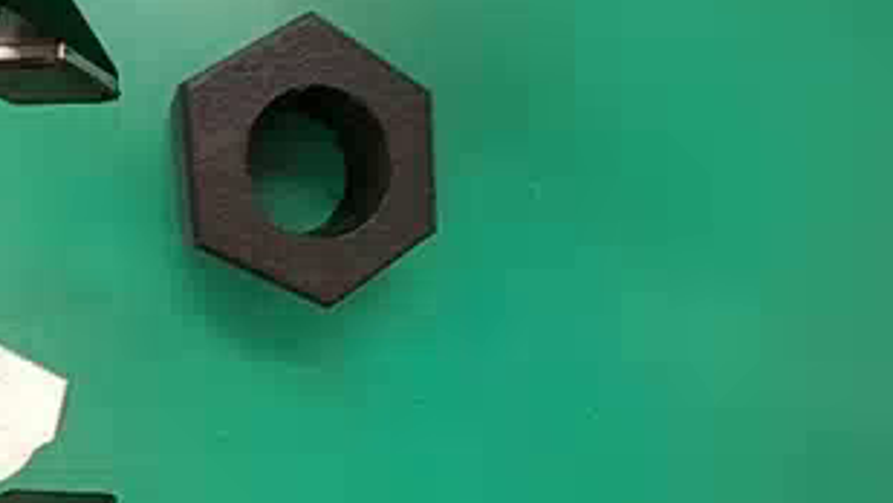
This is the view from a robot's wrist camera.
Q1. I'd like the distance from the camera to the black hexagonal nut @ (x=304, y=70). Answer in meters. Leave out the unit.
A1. 0.202

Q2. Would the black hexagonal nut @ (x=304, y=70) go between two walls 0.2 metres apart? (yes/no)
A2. Yes.

